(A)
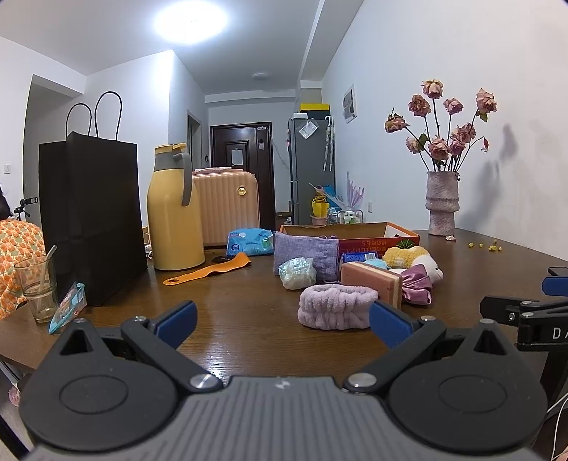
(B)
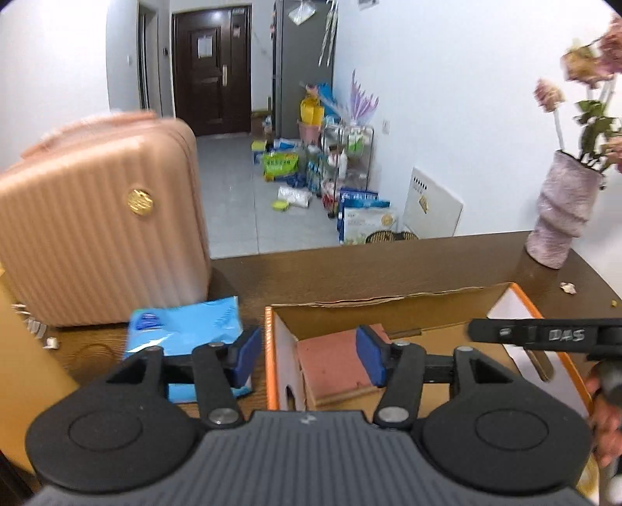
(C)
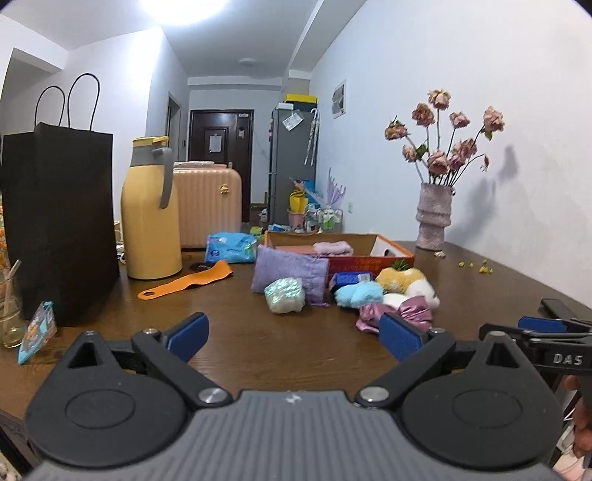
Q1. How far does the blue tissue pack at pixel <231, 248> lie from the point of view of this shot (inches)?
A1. 26.8

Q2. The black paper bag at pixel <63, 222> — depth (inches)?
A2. 13.0

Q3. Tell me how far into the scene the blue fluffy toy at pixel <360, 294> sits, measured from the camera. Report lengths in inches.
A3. 17.8

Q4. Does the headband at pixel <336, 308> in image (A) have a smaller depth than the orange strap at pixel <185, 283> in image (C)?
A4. yes

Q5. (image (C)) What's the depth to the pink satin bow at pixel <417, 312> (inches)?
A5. 15.1

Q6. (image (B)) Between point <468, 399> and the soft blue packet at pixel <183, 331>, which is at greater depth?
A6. soft blue packet at pixel <183, 331>

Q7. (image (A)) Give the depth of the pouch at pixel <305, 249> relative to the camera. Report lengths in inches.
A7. 20.7

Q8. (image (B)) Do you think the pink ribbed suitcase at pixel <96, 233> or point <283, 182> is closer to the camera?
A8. pink ribbed suitcase at pixel <96, 233>

